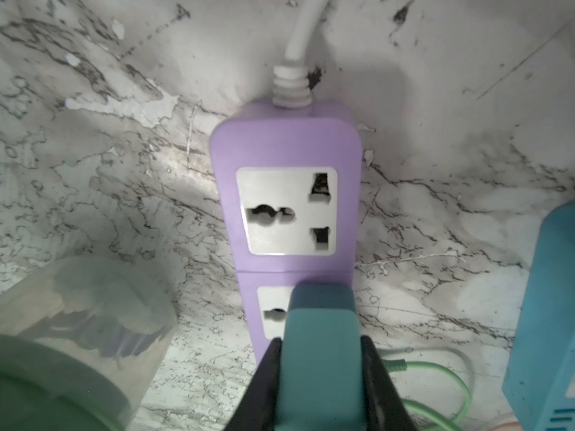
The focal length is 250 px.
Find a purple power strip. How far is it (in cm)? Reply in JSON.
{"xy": [271, 136], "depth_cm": 7.4}
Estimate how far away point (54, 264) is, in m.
0.126
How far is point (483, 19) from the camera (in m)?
0.074
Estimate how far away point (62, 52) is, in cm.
8.3
